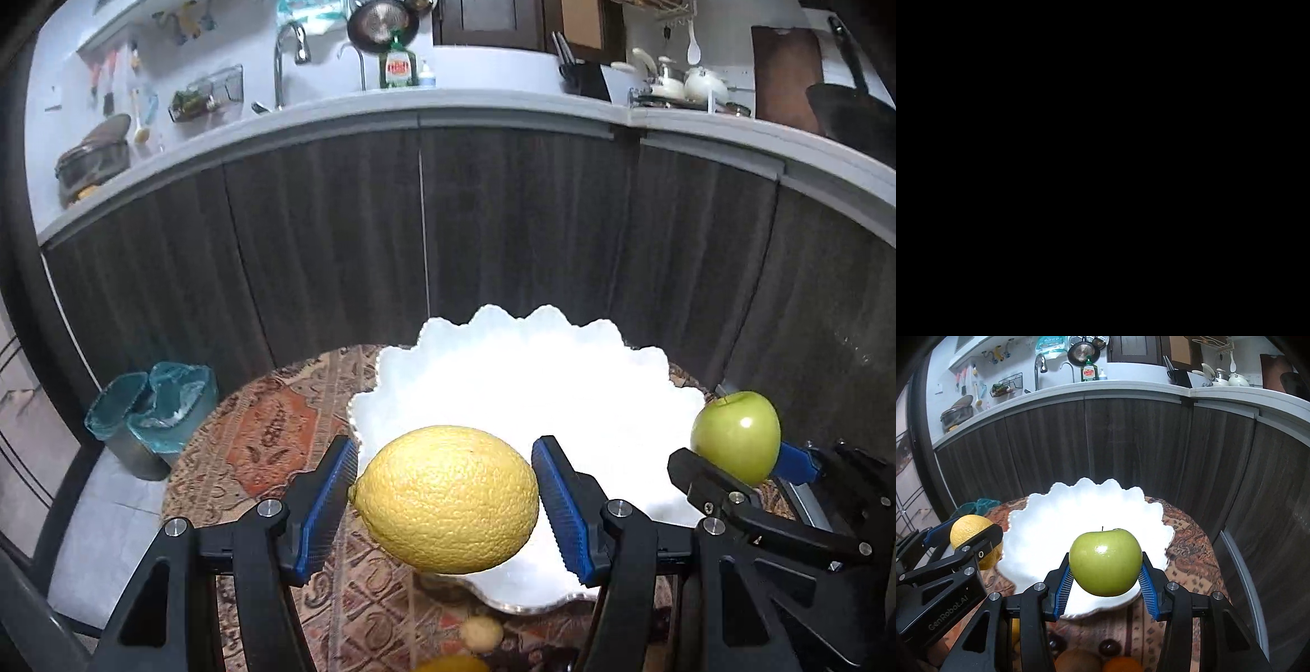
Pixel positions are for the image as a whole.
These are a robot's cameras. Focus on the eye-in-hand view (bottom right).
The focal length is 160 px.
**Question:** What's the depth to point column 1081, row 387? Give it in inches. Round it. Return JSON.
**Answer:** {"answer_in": 19}

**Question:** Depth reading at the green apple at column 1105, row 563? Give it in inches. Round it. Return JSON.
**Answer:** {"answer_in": 3}

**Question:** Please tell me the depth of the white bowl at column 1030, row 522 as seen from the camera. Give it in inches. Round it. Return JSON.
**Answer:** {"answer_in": 12}

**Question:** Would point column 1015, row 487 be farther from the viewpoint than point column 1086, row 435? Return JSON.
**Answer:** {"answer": true}

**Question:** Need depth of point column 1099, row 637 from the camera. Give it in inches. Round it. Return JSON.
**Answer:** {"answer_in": 7}

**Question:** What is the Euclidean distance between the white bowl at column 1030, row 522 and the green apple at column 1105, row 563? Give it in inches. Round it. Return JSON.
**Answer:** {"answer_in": 10}

